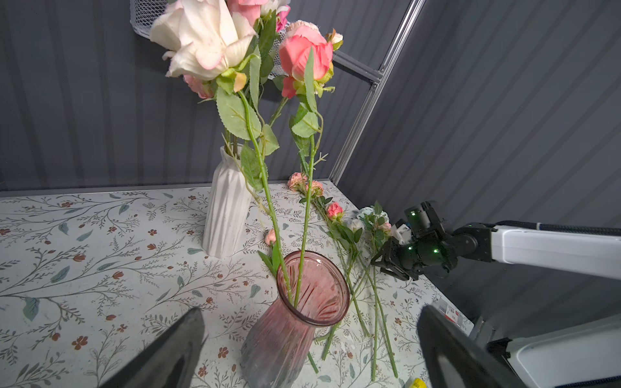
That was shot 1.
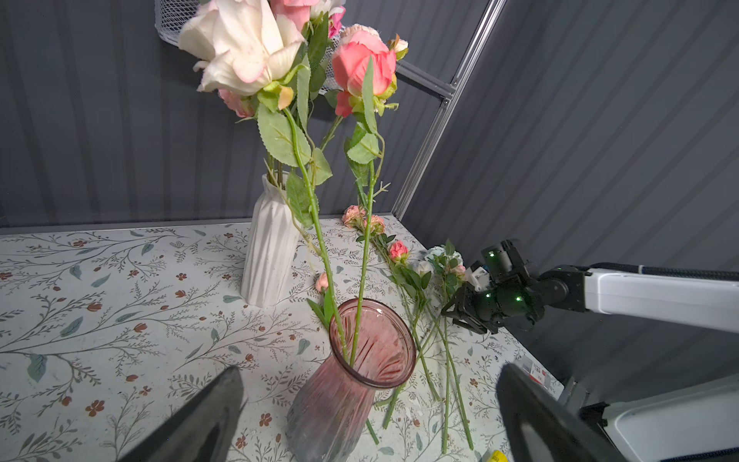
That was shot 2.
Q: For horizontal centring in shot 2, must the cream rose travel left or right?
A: Right.
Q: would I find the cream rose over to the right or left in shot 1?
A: Left.
